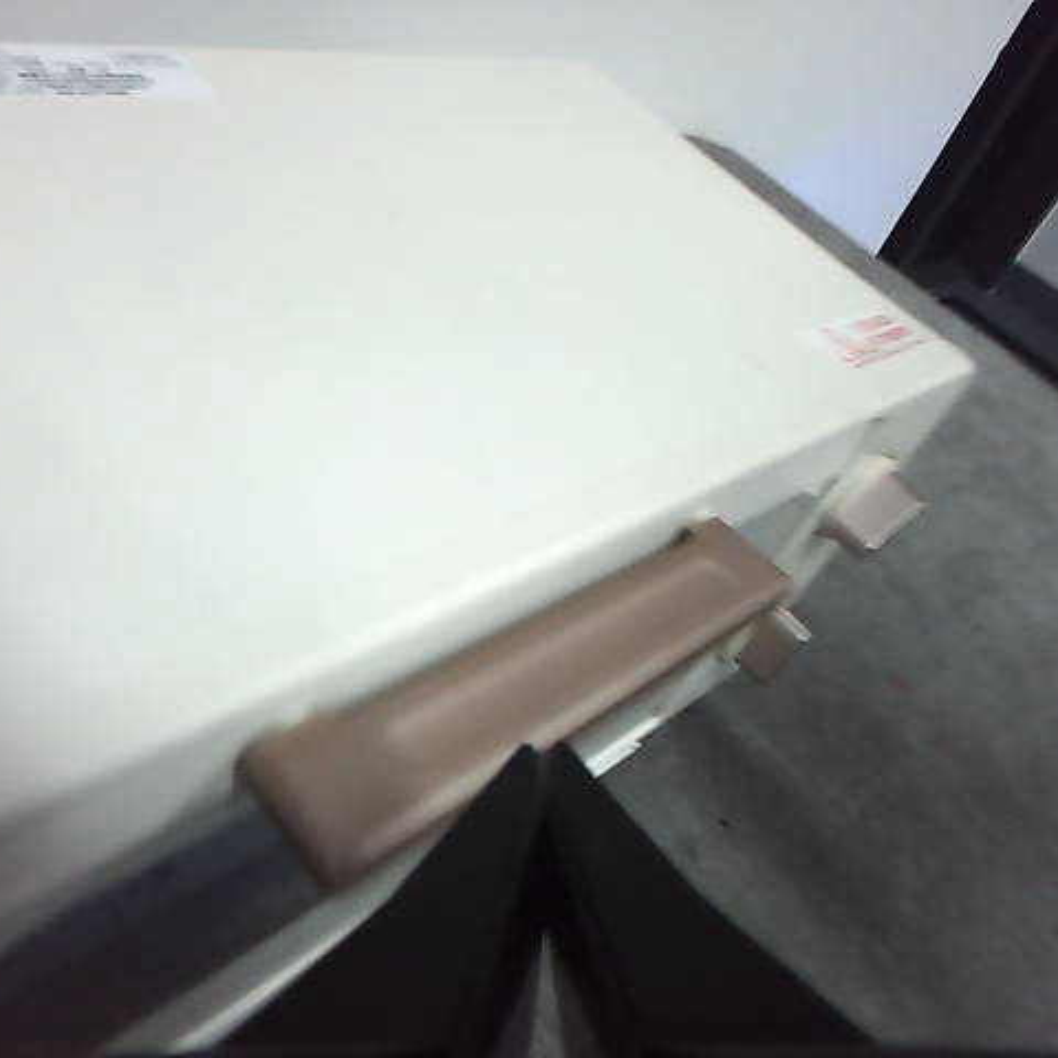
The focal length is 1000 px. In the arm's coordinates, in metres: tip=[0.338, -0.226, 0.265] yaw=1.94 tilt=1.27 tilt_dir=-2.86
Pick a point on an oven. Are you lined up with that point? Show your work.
Oven: pixel (307, 395)
Spot straight below the gripper: (483, 918)
Gap right in the image: about -0.046 m
Gap up in the image: about 0.105 m
Image right, in the arm's axes = (cos(yaw), sin(yaw)) = (cos(1.94), sin(1.94)) = (-0.361, 0.933)
Image up, in the arm's axes = (-sin(yaw), cos(yaw)) = (-0.933, -0.361)
Move = gap right * image right + gap up * image up = -0.046 * (-0.361, 0.933) + 0.105 * (-0.933, -0.361) = (-0.081, -0.081) m
New position = tip + move = (0.338, -0.226) + (-0.081, -0.081) = (0.257, -0.307) m
Distance to move = sqrt((-0.081)^2 + (-0.081)^2) = 0.115 m
Lined up (within 0.02 m)? 0.115 >= 0.02, so no
